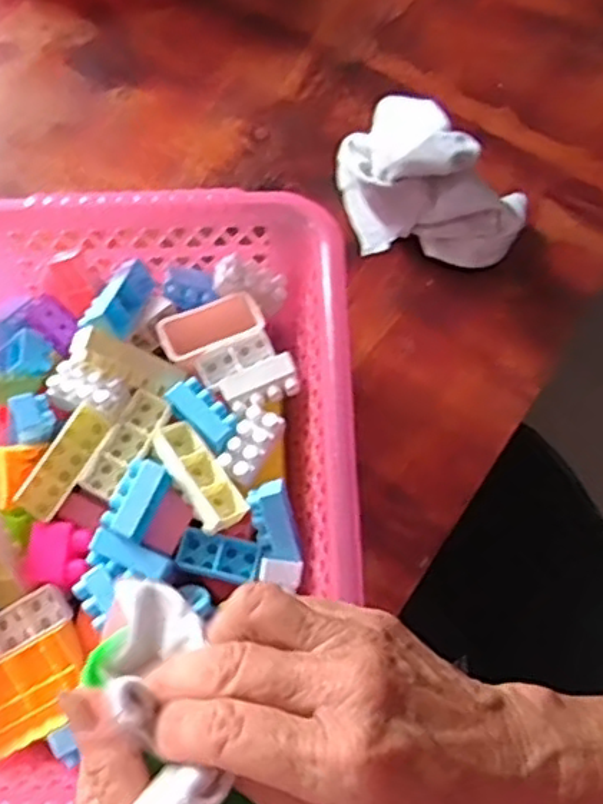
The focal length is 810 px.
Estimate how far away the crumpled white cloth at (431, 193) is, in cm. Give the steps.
Endpoints: (340, 196), (526, 196)
Real span ≈ 11.1 cm
Span in pixels = 526 − 340 = 186 px
Depth = focal length × real span ÷ span in pixels = 810 × 11.1 ÷ 186 = 48.3 cm
